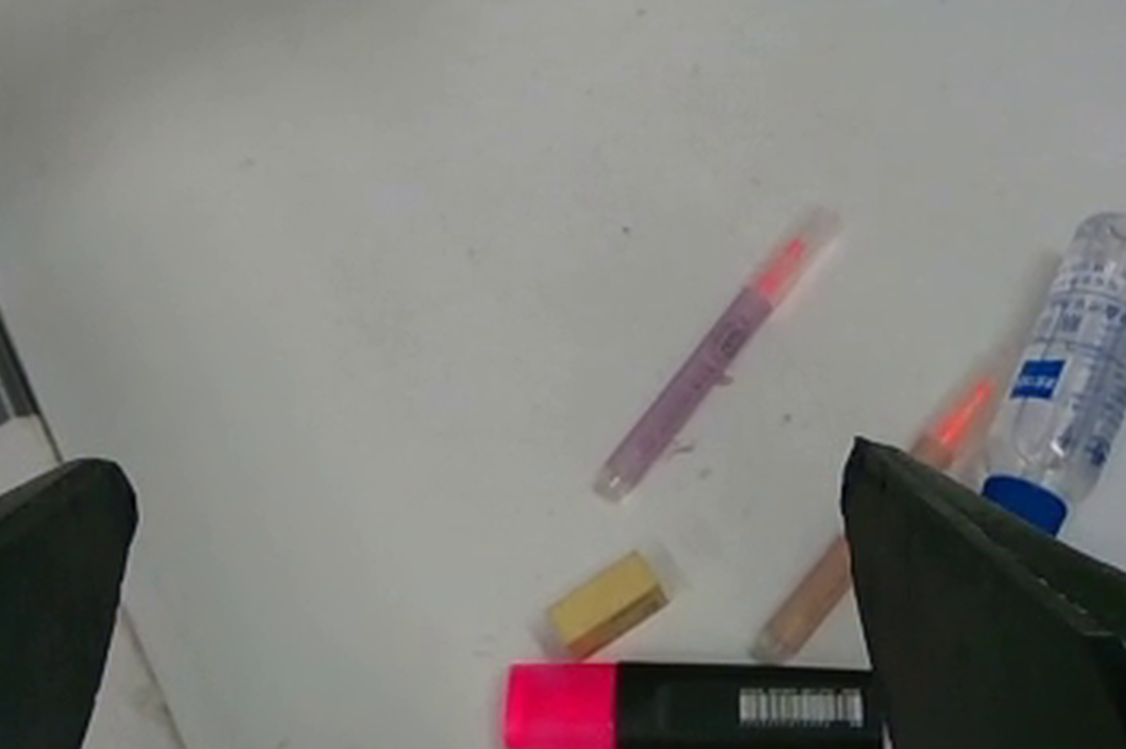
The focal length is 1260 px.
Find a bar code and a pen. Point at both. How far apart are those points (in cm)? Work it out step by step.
Bar code: pixel (763, 706), depth: about 33.8 cm
Pen: pixel (700, 374), depth: about 40.6 cm
Difference in the image plane: about 8.7 cm
Depth difference = 40.6 - 33.8 = 6.8 cm
Distance = sqrt(difference in the image plane^2 + depth difference^2) = sqrt(8.7^2 + 6.8^2) = 11.0 cm
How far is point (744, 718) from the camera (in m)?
0.34
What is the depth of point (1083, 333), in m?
0.35
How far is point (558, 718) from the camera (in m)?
0.35
